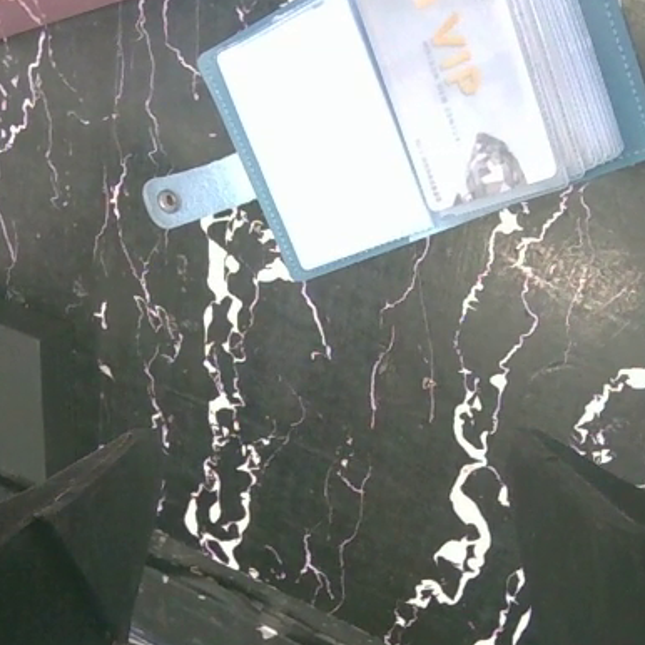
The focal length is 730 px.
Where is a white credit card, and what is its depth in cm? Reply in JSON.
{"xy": [431, 0], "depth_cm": 24.6}
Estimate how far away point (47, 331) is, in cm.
39.3
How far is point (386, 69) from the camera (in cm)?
26.7
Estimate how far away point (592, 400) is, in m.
0.300
